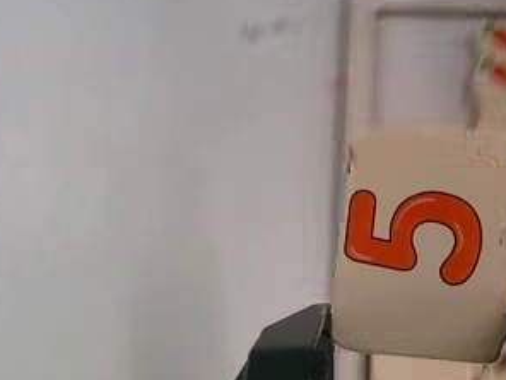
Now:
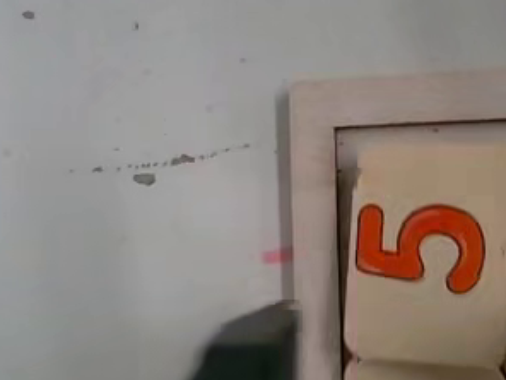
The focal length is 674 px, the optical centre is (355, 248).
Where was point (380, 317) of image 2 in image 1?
[399, 112]
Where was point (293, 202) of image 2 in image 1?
[348, 47]
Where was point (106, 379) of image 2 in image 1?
[218, 145]
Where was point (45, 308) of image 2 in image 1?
[181, 101]
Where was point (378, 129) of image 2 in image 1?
[401, 12]
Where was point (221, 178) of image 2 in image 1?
[304, 32]
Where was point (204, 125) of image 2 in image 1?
[296, 2]
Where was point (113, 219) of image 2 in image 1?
[233, 51]
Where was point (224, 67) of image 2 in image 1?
out of view
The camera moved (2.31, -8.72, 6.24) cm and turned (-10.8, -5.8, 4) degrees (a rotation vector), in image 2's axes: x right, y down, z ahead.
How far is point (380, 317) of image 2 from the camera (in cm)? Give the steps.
In image 1: (399, 112)
Lens distortion: small
With the camera's turn undone = (399, 112) rotated by (10.8, 5.8, -4) degrees = (458, -35)
Disparity in y = -35 - 317 = -352 px
Pixels from centre = -35 - 248 = -283 px
Depth = (focal length * move down - pixels from centre * move ahead) / disparity = (674 * (-8.72) - (-283) * 6.24) / (-352) = (-5877.28 - (-1765.92)) / (-352) = -4111.36 / (-352) = 11.7 cm
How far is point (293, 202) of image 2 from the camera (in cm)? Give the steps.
In image 1: (348, 47)
Lens distortion: small
With the camera's turn undone = (348, 47) rotated by (10.8, 5.8, -4) degrees = (399, -104)
Disparity in y = -104 - 202 = -306 px
Pixels from centre = -104 - 248 = -352 px
Depth = (focal length * move down - pixels from centre * move ahead) / disparity = (674 * (-8.72) - (-352) * 6.24) / (-306) = (-5877.28 - (-2196.48)) / (-306) = -3680.8 / (-306) = 12.0 cm
